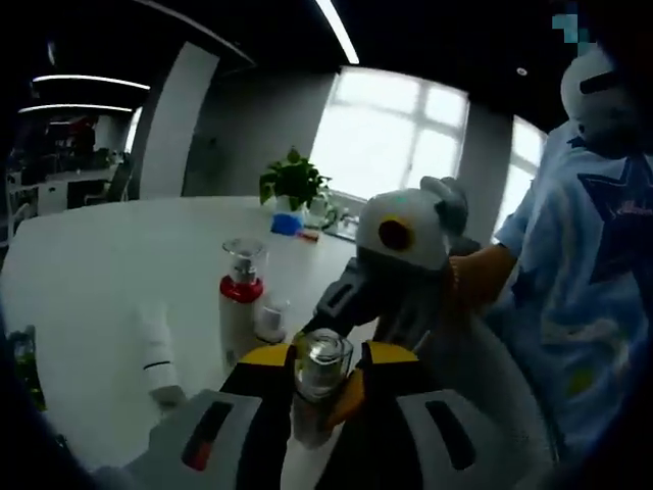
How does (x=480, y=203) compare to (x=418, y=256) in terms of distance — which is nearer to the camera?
(x=418, y=256)

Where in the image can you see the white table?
(102, 276)

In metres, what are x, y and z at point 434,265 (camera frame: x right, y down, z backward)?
(0.072, 0.014, -0.139)

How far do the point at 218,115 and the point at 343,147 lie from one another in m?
2.317

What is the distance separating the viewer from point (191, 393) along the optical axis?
0.143 meters

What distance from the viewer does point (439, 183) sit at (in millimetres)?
151

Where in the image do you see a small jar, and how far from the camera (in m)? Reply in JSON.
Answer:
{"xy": [269, 322], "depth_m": 0.187}

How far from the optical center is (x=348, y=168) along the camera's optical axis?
98.01 inches

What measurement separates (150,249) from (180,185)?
2730mm

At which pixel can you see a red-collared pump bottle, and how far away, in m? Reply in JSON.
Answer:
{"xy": [243, 291], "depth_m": 0.184}

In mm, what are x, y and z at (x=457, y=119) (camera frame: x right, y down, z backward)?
(1505, -1483, -1927)

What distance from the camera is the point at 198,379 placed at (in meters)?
0.163

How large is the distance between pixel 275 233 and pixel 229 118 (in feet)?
10.325

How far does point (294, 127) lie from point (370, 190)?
52.55 inches

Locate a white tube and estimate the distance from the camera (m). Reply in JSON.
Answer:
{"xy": [158, 352], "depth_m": 0.164}

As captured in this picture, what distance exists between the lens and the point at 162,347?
175mm

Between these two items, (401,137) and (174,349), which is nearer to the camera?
(174,349)

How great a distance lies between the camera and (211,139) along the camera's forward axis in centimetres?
292.7

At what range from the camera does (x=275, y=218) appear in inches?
32.76

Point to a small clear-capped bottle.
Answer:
(322, 370)

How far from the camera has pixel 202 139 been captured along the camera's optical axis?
115.99 inches

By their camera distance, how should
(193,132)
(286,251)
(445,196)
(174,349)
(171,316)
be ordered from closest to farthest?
(445,196), (174,349), (171,316), (286,251), (193,132)
